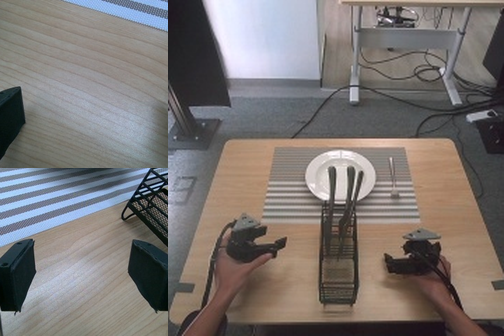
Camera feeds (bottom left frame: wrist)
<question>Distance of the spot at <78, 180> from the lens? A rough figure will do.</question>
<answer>The camera is 0.25 m from the spot at <78, 180>.</answer>
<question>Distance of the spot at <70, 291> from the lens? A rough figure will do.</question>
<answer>The camera is 0.15 m from the spot at <70, 291>.</answer>
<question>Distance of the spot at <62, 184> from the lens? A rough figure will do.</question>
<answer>The camera is 0.24 m from the spot at <62, 184>.</answer>
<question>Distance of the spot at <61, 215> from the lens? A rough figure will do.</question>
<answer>The camera is 0.20 m from the spot at <61, 215>.</answer>
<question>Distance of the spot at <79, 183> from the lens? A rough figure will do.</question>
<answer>The camera is 0.25 m from the spot at <79, 183>.</answer>
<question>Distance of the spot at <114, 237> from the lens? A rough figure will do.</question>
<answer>The camera is 0.20 m from the spot at <114, 237>.</answer>
